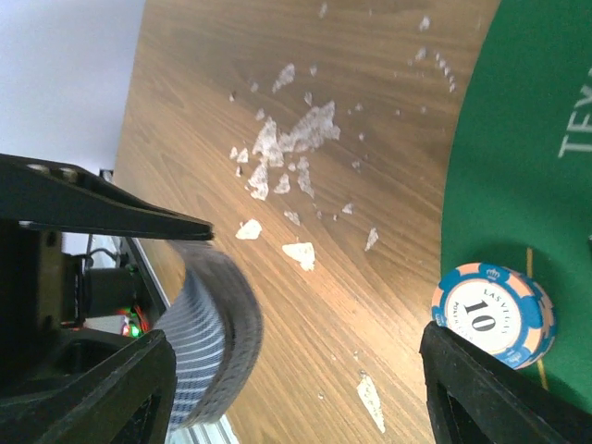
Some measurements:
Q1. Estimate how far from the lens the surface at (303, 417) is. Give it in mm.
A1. 233 mm.

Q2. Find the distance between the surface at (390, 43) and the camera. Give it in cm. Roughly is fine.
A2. 20 cm.

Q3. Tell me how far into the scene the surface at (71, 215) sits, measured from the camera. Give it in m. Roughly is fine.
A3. 0.12 m.

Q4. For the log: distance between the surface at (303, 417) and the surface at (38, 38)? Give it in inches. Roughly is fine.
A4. 24 in.

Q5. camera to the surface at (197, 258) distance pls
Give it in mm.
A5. 110 mm.

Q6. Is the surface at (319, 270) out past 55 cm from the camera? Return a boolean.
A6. False

